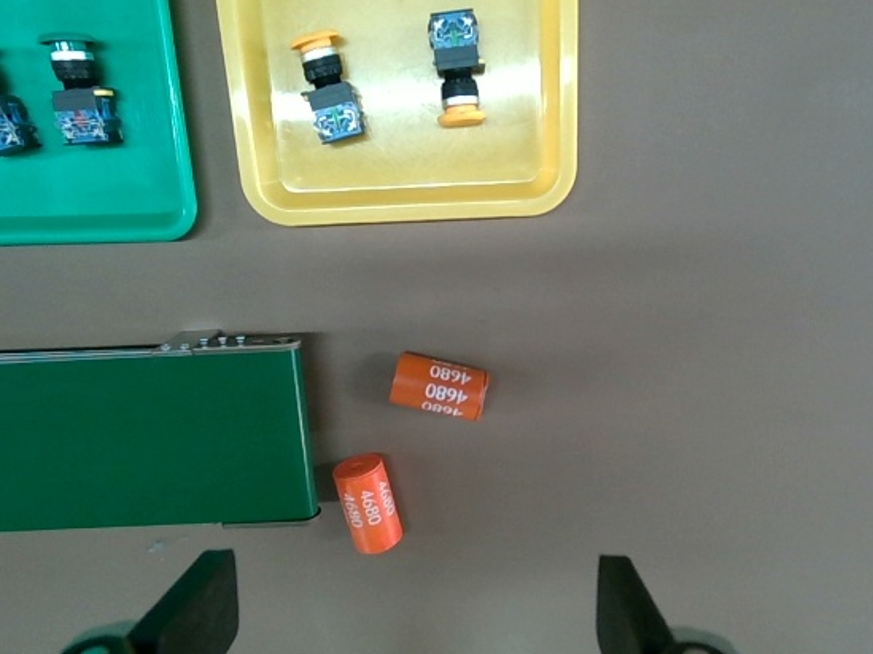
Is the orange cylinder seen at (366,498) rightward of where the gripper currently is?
Nope
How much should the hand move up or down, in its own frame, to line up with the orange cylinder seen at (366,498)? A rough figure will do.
Down: 12 centimetres
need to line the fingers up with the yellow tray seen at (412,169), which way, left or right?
Left
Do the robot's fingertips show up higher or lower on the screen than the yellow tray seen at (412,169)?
Lower
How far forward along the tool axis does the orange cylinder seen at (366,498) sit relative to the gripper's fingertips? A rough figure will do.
36 centimetres
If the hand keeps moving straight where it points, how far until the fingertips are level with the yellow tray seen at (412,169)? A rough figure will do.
37 centimetres
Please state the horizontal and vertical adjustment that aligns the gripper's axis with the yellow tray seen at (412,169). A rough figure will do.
Left: 3 centimetres; up: 16 centimetres
